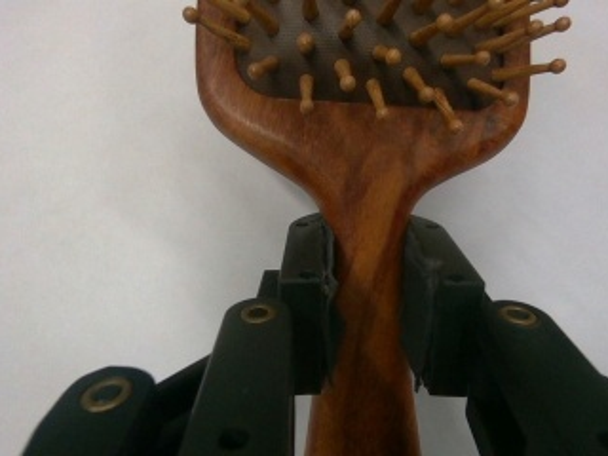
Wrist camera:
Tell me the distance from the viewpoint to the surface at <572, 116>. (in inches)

7.3

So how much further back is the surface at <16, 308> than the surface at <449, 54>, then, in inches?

2.4

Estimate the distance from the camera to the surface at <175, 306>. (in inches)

5.7

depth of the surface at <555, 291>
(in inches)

6.0

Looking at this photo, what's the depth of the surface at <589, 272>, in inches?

6.1

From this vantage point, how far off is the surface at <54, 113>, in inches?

6.8

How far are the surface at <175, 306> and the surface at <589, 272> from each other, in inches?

6.2

